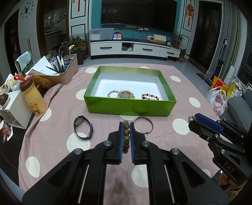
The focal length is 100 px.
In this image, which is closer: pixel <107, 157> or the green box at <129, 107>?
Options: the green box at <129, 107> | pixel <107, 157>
pixel <107, 157>
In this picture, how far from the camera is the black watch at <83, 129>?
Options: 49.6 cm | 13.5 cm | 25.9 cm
25.9 cm
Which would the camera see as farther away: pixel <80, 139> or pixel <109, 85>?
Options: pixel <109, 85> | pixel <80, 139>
pixel <109, 85>
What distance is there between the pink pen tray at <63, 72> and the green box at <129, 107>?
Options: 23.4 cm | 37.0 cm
37.0 cm
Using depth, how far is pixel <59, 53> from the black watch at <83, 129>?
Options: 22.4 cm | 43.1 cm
43.1 cm
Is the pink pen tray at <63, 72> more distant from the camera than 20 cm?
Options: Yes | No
Yes
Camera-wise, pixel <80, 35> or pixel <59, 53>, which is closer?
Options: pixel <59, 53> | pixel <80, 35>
pixel <59, 53>
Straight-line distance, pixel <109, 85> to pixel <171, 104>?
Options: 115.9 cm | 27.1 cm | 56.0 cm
27.1 cm
